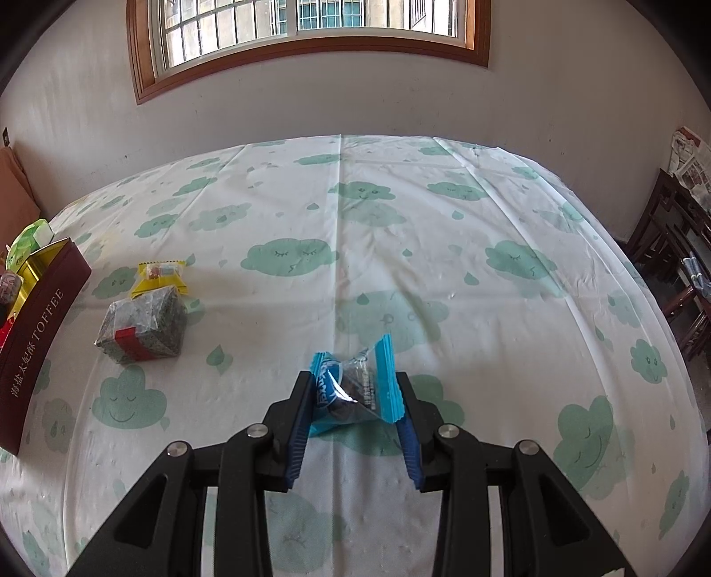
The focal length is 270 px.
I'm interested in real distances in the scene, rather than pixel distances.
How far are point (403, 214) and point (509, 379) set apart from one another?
6.46 inches

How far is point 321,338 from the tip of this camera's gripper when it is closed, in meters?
0.032

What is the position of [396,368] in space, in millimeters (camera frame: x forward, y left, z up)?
(136, -24, -31)

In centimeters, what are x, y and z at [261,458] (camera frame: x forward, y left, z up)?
(6.7, 2.6, -4.4)

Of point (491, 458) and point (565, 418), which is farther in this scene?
point (565, 418)

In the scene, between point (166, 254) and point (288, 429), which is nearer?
point (288, 429)

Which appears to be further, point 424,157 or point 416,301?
point 424,157

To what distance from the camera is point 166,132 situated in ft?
2.821

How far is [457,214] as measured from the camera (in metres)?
0.232

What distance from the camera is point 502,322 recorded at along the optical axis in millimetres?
152

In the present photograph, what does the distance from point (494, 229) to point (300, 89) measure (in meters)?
1.020

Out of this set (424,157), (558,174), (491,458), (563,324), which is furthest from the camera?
(558,174)

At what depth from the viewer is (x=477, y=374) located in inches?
5.15

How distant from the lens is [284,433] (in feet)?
0.246

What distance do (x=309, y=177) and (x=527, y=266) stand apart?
248mm

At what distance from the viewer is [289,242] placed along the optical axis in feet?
0.675

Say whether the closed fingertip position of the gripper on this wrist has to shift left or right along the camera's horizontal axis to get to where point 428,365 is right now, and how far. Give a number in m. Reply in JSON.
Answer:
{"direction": "right", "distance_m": 0.040}

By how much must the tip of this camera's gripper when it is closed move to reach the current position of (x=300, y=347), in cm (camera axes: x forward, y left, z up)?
(1.6, 2.8, 1.5)

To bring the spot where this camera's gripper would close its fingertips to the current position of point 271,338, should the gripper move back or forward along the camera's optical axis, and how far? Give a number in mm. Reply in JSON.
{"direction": "forward", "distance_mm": 19}

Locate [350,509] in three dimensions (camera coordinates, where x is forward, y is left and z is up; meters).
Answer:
(0.092, 0.000, -0.085)

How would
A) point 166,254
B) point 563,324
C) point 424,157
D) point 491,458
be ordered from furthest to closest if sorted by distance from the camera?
point 424,157, point 166,254, point 563,324, point 491,458

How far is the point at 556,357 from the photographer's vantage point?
0.133 meters

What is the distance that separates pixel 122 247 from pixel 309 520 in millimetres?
320

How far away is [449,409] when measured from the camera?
0.120 metres

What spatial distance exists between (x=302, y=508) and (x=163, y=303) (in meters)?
0.131

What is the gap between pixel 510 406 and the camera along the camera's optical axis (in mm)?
117

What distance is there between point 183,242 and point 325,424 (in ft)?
0.701
